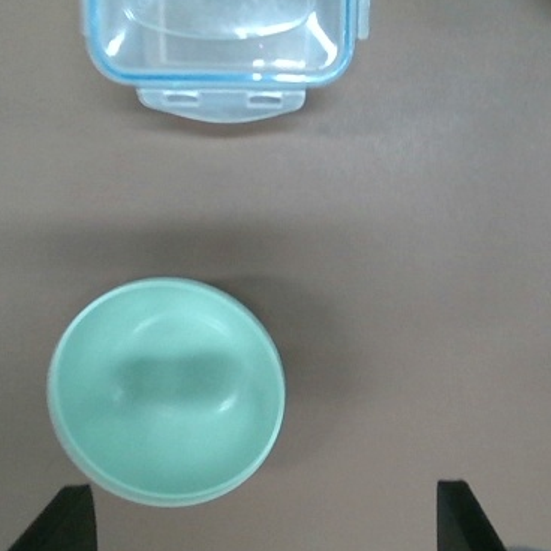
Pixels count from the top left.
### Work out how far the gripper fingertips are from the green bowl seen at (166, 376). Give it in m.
0.224 metres.

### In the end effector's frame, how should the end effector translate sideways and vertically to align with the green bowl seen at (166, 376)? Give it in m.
0.076 metres left / 0.025 metres down.

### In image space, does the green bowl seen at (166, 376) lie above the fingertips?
Yes.

